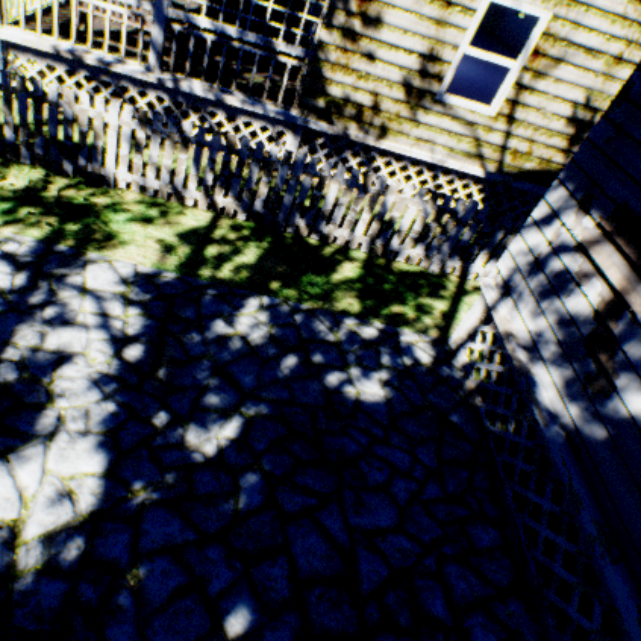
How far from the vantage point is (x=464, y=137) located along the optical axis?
8113 millimetres

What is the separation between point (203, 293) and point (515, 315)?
3.46 m

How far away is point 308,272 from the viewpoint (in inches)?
262

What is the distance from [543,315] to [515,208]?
648 centimetres

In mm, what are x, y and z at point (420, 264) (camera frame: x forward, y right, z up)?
(7562, 1498, 903)

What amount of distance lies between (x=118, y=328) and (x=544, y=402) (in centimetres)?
413

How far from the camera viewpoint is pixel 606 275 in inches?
168

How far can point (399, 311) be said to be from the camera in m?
6.71

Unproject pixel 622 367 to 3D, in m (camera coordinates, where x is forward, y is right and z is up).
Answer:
(3.98, 2.26, -0.32)

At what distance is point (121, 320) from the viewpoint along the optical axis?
5.01m

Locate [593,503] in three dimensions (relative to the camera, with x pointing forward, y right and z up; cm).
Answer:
(400, 199, -132)

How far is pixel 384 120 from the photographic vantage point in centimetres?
786

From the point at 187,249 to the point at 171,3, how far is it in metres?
4.37

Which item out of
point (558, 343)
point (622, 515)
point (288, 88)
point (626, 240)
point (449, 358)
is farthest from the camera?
point (288, 88)

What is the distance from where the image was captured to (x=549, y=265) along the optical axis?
4.96 m

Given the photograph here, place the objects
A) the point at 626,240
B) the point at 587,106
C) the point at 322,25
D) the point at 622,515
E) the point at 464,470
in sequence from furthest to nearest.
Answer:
the point at 587,106
the point at 322,25
the point at 464,470
the point at 626,240
the point at 622,515

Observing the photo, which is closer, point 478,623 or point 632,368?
point 632,368

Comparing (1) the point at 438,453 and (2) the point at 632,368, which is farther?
(1) the point at 438,453

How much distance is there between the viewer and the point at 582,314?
4.45 metres

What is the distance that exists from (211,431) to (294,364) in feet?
4.15

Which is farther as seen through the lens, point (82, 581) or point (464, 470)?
point (464, 470)

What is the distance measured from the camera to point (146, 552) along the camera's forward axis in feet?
12.0

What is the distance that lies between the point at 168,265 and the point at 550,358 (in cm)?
424
